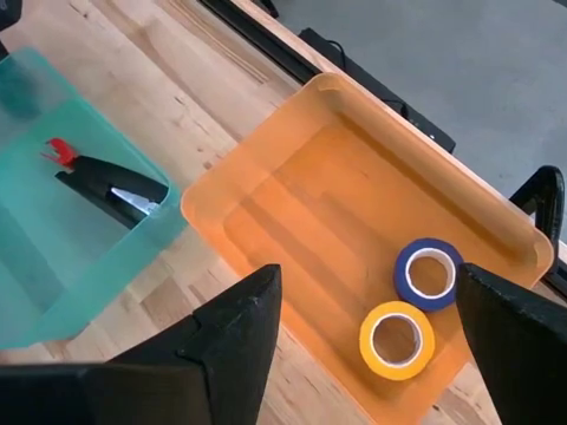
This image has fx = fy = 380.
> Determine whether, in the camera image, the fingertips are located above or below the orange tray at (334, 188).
below
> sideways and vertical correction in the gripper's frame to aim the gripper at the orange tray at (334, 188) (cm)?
left: 1.4 cm, down: 5.7 cm
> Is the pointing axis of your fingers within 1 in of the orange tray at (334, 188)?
no
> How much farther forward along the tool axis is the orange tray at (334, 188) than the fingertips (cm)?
about 27.5 cm
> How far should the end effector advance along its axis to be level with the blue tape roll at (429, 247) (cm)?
about 21.0 cm
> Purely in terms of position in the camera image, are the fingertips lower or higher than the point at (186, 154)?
lower
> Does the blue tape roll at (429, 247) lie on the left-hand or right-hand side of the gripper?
right
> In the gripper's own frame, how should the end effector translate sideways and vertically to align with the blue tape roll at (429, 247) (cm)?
right: 7.0 cm, down: 9.1 cm
